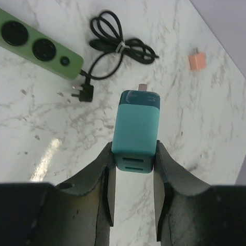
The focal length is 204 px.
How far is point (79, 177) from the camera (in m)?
0.085
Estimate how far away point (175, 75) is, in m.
0.549
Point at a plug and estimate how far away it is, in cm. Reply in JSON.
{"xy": [136, 129], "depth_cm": 12.0}
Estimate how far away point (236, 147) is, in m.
0.785
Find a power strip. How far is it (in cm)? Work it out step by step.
Position in the image: (21, 39)
Edges: (15, 53), (28, 25)
Apparent span = √((28 - 15)² + (53 - 25)²) = 31 px
Real span ≈ 4.7 cm
Distance = focal length × real span / apparent span = 204 × 4.7 / 31 = 30.9 cm
